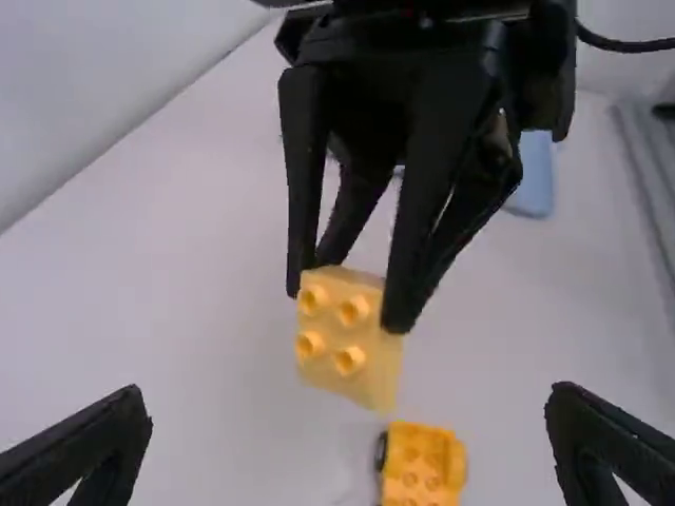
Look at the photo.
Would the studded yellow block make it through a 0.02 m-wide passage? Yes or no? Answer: no
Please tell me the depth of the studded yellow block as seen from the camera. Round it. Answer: approximately 0.13 m
